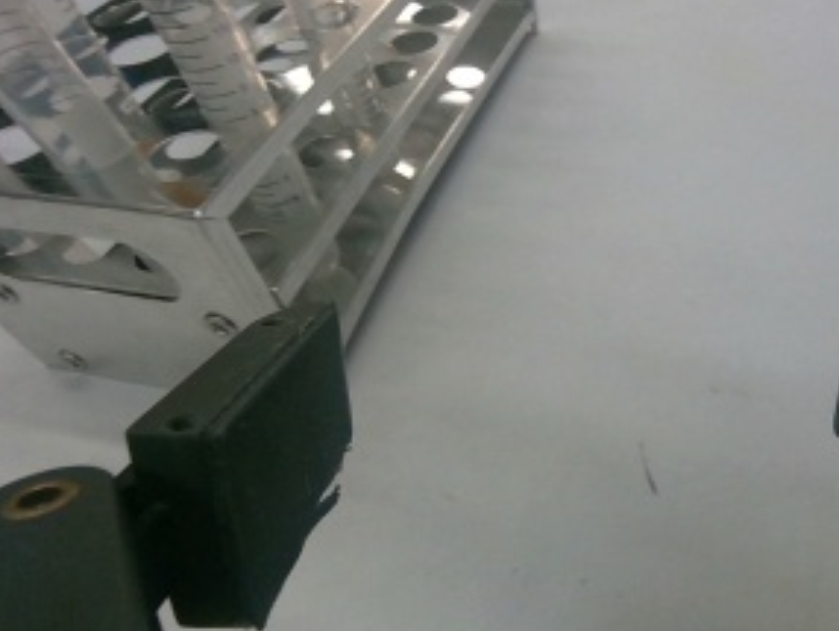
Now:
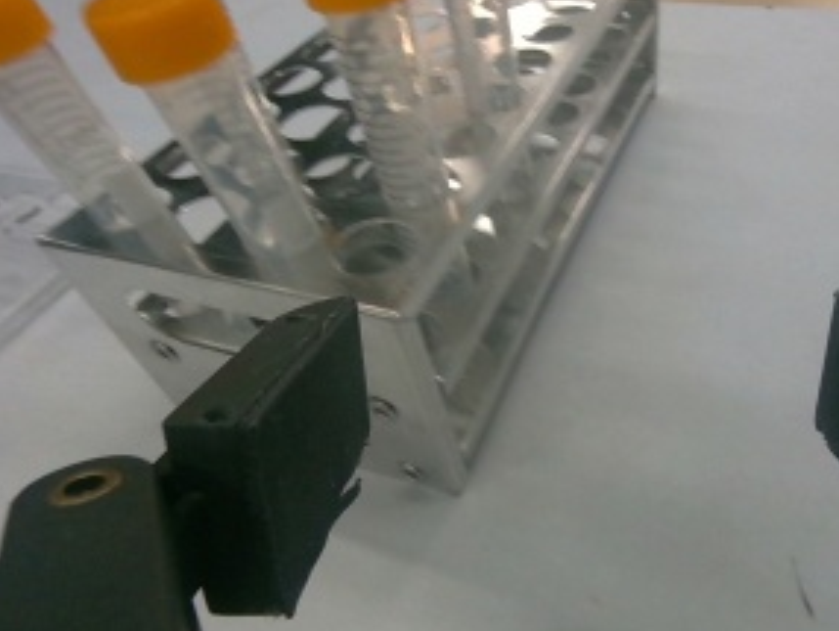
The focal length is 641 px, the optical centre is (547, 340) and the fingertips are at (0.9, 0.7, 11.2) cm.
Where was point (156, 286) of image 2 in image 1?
out of view
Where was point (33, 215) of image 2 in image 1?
out of view
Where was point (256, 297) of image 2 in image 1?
[68, 211]
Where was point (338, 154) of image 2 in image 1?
[163, 76]
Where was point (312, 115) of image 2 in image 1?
[145, 43]
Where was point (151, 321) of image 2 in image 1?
out of view
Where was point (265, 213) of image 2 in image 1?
[75, 133]
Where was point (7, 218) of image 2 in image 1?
out of view
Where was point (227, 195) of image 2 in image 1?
[33, 122]
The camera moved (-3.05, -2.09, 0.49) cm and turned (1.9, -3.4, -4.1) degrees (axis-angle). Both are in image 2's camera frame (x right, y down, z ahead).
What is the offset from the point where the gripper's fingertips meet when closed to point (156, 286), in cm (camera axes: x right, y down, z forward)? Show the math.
Same point in image 1: out of view, so can't triangulate
Depth: about 15.0 cm
Right of the camera = (x - centre x) * depth / focal length = (156 - 547) * 15.0 / 641 = -9.1 cm
Down from the camera = (y - centre y) * depth / focal length = (286 - 340) * 15.0 / 641 = -1.3 cm
From the fingertips = (right, down, depth) - fingertips = (-9.1, -1.3, 15.0) - (0.9, 0.7, 11.2) = (-10.0, -2.0, 3.8) cm
Is that point where the fingertips would close? no
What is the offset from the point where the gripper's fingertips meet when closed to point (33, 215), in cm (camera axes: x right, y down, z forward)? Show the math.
Same point in image 1: out of view, so can't triangulate
Depth: about 24.5 cm
Right of the camera: about -19.9 cm
Down from the camera: about -4.8 cm
From the fingertips = (right, down, depth) - fingertips = (-19.9, -4.8, 24.5) - (0.9, 0.7, 11.2) = (-20.8, -5.5, 13.3) cm
Is that point where the fingertips would close? no
